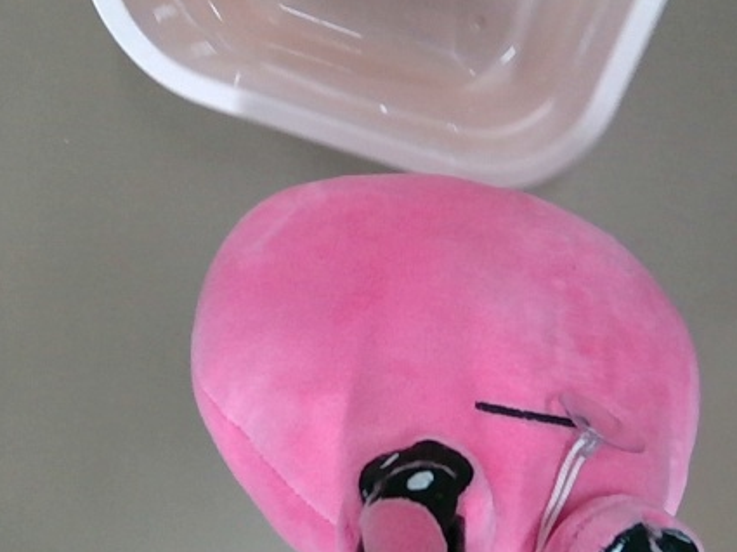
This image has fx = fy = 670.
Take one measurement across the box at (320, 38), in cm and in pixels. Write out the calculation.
Physical size ≈ 22.2 cm
Opposite edges: (115, 38), (647, 38)
Size in pixels = 647 - 115 = 532 px
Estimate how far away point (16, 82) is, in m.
0.424
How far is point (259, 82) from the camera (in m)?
0.301
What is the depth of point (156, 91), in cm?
43.0
